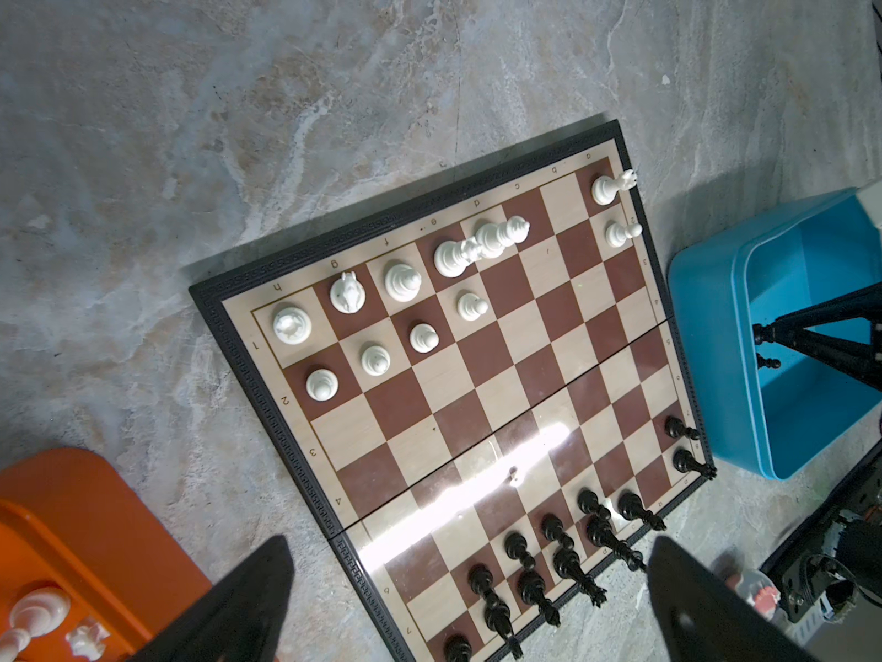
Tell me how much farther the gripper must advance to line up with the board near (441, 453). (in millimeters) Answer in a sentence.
The fingertips would draw even with the board near (441, 453) after a forward move of 118 millimeters.
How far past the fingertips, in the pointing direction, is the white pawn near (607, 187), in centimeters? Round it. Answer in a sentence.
Looking down the gripper's axis, the fingertips are behind the white pawn near (607, 187) by 21 centimeters.
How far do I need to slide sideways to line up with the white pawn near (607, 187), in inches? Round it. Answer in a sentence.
The lateral shift required before the jaws line up with the white pawn near (607, 187) is 4 inches to the right.
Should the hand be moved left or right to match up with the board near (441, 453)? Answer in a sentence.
To reach the board near (441, 453), the hand has to go left.
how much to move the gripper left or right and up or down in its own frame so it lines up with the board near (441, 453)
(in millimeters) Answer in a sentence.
The gripper should go 15 millimeters to the left and 76 millimeters down.
